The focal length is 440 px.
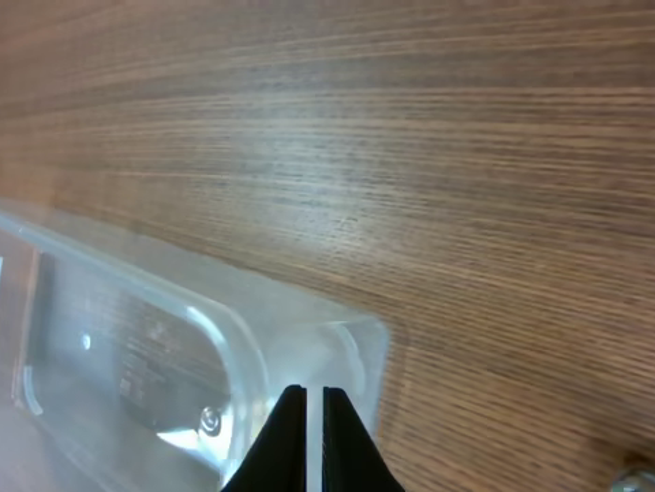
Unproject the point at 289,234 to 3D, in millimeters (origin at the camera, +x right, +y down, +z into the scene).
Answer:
(-18, -5, 207)

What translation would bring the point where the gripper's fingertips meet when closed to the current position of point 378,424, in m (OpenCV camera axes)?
(0.024, 0.038, 0.085)

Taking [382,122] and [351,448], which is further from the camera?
[382,122]

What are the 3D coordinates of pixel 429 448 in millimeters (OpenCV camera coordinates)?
(38, 77, 169)

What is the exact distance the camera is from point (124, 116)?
10.92 inches

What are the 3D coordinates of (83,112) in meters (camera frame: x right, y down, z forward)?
(-0.171, -0.093, 0.303)

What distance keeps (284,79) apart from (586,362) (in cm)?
17.1

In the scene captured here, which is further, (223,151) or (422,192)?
(223,151)

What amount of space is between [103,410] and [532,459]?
24.9cm

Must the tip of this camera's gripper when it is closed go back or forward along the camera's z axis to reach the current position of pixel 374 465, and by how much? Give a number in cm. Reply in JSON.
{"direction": "back", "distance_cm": 3.2}

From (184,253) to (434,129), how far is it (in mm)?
148

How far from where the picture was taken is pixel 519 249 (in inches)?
6.14

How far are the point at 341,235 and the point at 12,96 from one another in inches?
13.41

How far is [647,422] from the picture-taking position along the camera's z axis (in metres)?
0.136

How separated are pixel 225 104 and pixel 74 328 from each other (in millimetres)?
190

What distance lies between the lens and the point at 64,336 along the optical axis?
0.304m

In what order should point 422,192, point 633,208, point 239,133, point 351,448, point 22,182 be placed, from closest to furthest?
1. point 351,448
2. point 633,208
3. point 422,192
4. point 239,133
5. point 22,182

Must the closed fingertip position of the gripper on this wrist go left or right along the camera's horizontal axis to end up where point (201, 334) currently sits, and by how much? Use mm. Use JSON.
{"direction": "left", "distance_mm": 63}

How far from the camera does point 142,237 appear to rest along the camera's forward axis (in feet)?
0.862

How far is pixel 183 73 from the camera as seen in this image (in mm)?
251

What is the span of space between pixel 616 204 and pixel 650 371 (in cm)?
5.2

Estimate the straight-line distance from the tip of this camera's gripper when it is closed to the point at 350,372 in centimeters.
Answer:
9.5

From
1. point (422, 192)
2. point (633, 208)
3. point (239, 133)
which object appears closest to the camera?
point (633, 208)

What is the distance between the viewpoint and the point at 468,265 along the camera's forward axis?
165 millimetres

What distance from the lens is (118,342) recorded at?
271 mm

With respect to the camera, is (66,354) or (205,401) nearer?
(205,401)

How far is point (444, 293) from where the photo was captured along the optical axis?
16.9 centimetres
